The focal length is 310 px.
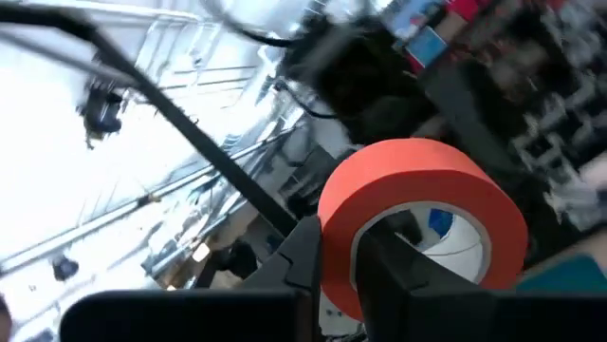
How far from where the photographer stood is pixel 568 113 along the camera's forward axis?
66.52 inches

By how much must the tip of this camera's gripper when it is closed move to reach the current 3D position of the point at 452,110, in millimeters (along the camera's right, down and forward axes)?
(69, -52, 54)

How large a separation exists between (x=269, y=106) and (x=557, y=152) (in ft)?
13.02

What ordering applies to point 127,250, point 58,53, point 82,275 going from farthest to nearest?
point 127,250
point 82,275
point 58,53

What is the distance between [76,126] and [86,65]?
2.50 m

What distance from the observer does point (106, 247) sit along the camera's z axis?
12.092ft

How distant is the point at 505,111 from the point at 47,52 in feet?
2.70

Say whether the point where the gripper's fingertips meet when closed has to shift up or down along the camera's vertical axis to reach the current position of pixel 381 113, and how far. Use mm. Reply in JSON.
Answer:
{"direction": "up", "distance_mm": 57}

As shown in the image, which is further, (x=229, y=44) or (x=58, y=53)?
(x=229, y=44)

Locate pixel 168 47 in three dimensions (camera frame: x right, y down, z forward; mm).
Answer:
(-1330, -1226, 2974)

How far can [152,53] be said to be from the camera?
9.361 feet

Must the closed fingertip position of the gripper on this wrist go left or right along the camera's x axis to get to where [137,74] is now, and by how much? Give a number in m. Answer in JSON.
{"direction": "left", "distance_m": 0.391}

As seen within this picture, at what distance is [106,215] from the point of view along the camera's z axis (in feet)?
10.75

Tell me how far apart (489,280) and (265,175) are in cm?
492.5

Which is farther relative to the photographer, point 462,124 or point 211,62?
point 211,62

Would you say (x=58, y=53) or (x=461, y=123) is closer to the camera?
(x=461, y=123)

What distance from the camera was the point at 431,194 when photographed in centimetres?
8.3

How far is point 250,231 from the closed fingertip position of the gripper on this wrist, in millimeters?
4788

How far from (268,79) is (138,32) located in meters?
2.30

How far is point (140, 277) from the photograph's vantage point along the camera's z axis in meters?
4.08

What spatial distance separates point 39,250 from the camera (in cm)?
293.6

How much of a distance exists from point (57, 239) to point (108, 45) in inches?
127.75

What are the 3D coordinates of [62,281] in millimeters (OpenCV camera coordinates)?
(-2640, 1184, 3304)

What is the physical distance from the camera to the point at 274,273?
64 millimetres

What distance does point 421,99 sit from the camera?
18.9 cm

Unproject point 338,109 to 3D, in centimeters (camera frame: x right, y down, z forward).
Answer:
(2.3, -4.3, 20.9)

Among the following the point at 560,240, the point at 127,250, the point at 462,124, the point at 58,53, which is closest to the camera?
the point at 462,124
